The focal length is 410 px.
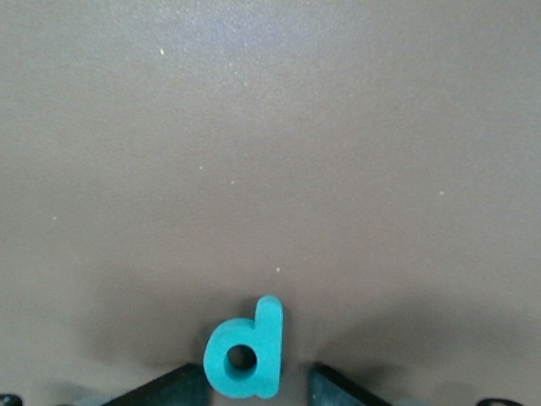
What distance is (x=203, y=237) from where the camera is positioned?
13.5 centimetres

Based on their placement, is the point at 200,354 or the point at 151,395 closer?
the point at 151,395

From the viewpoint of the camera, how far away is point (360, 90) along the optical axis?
0.129 m

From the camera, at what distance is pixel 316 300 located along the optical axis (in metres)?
0.135

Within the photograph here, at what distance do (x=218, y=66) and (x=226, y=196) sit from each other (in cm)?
4.1

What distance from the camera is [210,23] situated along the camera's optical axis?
0.130 meters

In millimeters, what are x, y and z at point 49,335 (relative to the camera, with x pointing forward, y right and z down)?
(140, -75, 45)

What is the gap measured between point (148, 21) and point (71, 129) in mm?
42

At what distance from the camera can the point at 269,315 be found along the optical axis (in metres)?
0.128

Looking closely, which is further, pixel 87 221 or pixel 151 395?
pixel 87 221

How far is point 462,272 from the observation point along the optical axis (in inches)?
5.17

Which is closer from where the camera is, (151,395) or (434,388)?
(151,395)

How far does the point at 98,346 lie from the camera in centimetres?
13.9

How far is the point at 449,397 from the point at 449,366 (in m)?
0.011

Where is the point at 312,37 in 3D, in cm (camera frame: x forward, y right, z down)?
(12.9, 1.3, -5.2)

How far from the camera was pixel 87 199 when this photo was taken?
0.136 meters

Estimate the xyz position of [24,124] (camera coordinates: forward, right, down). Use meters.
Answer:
(0.135, -0.079, -0.025)

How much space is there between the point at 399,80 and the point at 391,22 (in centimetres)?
1.8

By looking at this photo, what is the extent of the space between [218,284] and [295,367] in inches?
1.51

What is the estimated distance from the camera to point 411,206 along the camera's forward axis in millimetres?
131

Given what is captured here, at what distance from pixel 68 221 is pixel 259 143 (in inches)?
2.67
